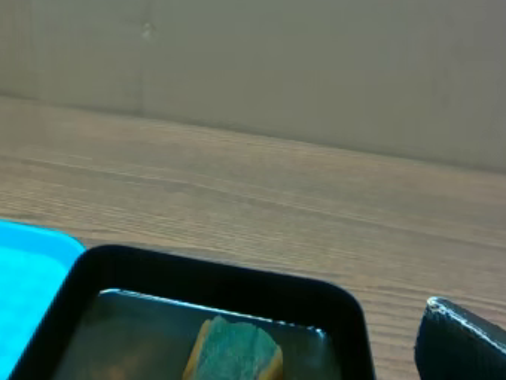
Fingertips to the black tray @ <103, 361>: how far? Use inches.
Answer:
approximately 8.9 in
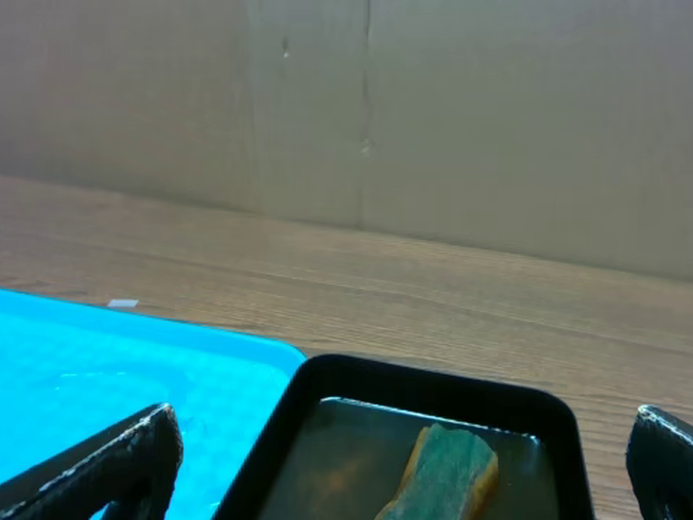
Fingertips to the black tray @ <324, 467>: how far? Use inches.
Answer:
approximately 8.9 in
